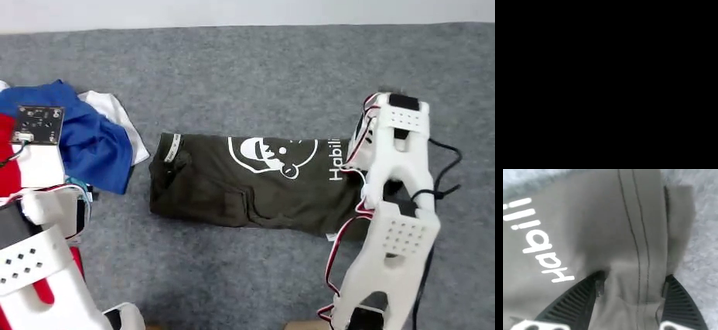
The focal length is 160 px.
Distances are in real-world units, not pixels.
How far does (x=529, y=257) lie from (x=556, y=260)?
0.064 feet

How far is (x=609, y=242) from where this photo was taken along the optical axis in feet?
0.35

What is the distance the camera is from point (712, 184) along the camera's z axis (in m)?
0.09

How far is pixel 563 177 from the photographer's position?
3.48 inches

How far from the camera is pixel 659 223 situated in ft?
0.32

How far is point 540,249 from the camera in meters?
0.11

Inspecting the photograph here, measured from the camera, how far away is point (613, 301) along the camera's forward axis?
5.17 inches

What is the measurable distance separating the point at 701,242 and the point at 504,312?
172 mm

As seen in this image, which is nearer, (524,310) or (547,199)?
(547,199)

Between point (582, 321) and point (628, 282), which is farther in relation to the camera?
point (628, 282)

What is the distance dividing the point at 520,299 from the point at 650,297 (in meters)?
0.11

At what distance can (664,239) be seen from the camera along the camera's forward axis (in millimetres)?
101

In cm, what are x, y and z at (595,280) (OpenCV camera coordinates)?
(-1.1, 2.3, 11.7)

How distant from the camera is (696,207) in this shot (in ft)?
0.31

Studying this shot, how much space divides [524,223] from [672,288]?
10.5 cm

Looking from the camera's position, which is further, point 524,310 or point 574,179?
point 524,310

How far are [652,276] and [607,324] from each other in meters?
0.07

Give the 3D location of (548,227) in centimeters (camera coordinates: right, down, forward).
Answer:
(-4.0, -1.4, 10.3)

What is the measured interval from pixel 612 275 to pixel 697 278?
2.61 inches

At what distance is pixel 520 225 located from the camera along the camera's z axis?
102 millimetres

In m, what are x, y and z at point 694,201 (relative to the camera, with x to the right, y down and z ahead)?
(0.049, -0.028, 0.092)
